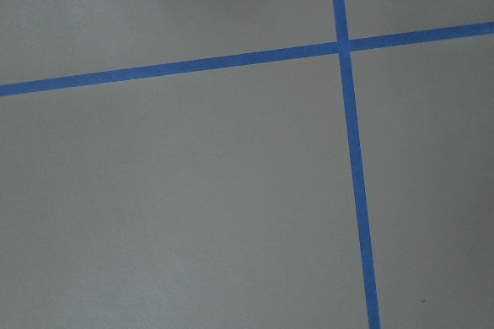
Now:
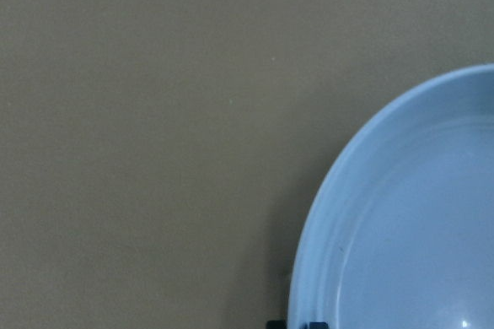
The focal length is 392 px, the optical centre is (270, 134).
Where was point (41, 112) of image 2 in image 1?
[475, 151]
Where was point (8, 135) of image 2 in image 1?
[463, 164]
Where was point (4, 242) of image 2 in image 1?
[473, 210]
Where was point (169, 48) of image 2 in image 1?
out of view
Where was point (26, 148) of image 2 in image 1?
[472, 168]
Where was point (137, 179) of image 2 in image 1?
out of view
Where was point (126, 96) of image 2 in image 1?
out of view
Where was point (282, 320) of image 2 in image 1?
out of view
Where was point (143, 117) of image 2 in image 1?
out of view
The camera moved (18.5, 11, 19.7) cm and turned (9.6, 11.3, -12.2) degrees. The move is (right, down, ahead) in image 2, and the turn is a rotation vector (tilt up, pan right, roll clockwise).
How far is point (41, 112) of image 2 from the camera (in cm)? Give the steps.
In image 1: (475, 151)
Lens distortion: small
Without the rotation = (475, 151) rotated by (-9.6, -11.3, 12.2) degrees = (375, 247)
Disparity in x = 375 - 41 = 334 px
Pixels from centre = 375 - 270 = 105 px
Depth = (focal length * move right - pixels from centre * move ahead) / disparity = (392 * 18.5 - 105 * 19.7) / 334 = (7252 - 2068.5) / 334 = 5183.5 / 334 = 15.5 cm
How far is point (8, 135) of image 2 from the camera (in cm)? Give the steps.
In image 1: (463, 164)
Lens distortion: small
Without the rotation = (463, 164) rotated by (-9.6, -11.3, 12.2) degrees = (363, 258)
Disparity in x = 363 - 8 = 355 px
Pixels from centre = 363 - 270 = 93 px
Depth = (focal length * move right - pixels from centre * move ahead) / disparity = (392 * 18.5 - 93 * 19.7) / 355 = (7252 - 1832.1) / 355 = 5419.9 / 355 = 15.3 cm
